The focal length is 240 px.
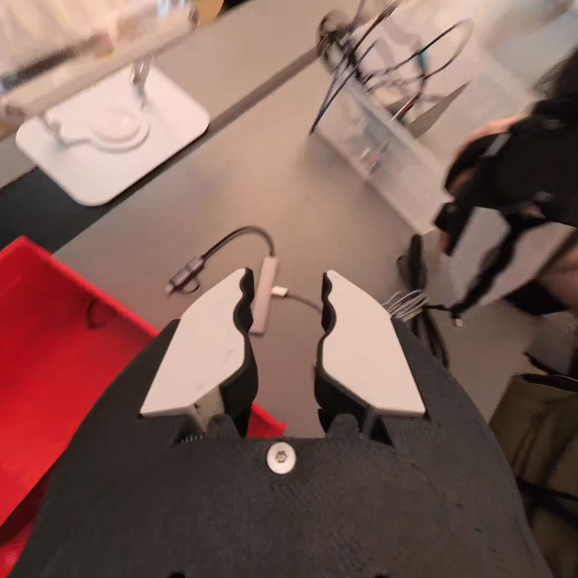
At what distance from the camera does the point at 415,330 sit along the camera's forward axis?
349 mm

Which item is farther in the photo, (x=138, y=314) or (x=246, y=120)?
(x=246, y=120)

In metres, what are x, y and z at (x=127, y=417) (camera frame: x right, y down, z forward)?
(-0.040, 0.032, 0.061)

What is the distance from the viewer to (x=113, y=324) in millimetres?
294

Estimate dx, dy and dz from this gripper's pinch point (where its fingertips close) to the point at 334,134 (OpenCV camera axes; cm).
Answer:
(7.4, -24.2, 24.9)

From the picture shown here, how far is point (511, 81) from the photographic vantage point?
1.135 feet

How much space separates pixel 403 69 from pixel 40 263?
1.955 feet

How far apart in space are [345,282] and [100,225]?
35.8 cm

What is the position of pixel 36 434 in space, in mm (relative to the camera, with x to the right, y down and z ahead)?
(-266, 153, 255)

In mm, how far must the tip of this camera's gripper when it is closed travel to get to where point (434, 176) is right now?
280

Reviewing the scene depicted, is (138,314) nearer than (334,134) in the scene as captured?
Yes

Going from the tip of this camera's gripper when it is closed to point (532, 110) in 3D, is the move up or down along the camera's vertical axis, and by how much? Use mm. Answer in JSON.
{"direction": "up", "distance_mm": 103}

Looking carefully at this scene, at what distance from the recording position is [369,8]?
0.508 metres

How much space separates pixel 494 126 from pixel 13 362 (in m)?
0.513

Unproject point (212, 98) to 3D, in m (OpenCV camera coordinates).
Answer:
(-0.126, -0.314, 0.400)

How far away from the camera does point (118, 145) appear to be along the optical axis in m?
0.347

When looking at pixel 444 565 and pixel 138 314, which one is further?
pixel 138 314

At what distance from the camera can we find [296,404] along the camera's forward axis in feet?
0.992

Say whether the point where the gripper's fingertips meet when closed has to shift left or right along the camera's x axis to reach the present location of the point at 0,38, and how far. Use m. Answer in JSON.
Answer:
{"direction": "left", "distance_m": 0.216}

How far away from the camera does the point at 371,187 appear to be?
400 mm

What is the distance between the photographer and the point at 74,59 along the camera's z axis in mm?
213

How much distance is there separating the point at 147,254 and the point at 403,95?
52.1cm

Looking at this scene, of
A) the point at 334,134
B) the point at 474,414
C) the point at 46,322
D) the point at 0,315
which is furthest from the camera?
the point at 334,134

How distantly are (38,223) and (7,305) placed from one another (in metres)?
0.149

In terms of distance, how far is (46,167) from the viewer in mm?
329

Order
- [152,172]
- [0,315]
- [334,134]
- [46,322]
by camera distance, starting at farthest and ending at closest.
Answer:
[334,134] → [152,172] → [46,322] → [0,315]

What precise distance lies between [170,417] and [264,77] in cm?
54.3
